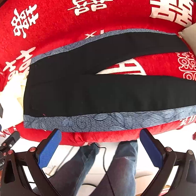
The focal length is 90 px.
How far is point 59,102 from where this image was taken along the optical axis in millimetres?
302

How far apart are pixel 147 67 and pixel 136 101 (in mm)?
131

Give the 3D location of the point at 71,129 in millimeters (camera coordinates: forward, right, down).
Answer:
(295, -89, 106)

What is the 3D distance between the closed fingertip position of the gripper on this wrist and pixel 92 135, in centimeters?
21.2

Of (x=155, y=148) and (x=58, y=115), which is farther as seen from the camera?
(x=58, y=115)

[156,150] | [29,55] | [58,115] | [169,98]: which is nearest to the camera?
[156,150]

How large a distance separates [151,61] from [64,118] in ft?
1.209

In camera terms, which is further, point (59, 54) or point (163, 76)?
point (59, 54)

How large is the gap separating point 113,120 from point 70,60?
276 mm

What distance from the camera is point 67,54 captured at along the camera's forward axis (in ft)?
1.166

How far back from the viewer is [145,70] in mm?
276

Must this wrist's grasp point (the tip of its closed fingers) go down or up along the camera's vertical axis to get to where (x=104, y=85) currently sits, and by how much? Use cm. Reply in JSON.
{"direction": "up", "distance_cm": 7.8}

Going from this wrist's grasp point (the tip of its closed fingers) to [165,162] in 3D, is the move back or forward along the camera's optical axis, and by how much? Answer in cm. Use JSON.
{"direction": "back", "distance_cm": 8.3}

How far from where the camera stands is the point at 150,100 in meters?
0.250

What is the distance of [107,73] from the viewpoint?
30.0 centimetres

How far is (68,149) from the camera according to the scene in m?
0.837

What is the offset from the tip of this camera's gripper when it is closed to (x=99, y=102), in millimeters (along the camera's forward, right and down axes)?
(151, -2, -30)

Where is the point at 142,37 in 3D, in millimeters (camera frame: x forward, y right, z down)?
(295, 181, -255)

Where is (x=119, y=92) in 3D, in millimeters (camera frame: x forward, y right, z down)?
(268, 63, -16)

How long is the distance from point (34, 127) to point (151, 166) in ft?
3.436

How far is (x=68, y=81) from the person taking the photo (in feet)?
1.001

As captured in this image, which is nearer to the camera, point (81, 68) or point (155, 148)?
point (155, 148)

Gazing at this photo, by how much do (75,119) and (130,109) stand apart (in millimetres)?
177

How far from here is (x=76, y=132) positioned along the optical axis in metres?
0.316

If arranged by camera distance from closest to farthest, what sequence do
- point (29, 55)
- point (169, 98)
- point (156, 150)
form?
1. point (156, 150)
2. point (169, 98)
3. point (29, 55)

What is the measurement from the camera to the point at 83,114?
0.291m

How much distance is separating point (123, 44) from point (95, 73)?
160 mm
